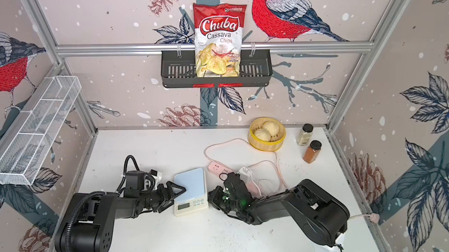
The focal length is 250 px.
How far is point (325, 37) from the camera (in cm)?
94.8
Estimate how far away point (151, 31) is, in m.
0.930
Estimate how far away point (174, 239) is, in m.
0.907
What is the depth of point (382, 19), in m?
0.879
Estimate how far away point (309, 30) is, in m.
0.933
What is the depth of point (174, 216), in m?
0.924
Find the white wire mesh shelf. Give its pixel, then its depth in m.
(28, 148), 0.745 m
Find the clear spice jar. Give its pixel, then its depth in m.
(303, 139), 1.123 m
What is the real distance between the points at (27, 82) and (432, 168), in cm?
129.4
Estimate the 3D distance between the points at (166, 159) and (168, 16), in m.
0.564
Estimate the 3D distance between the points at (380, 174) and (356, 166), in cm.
14.3
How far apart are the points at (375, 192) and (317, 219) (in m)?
0.620
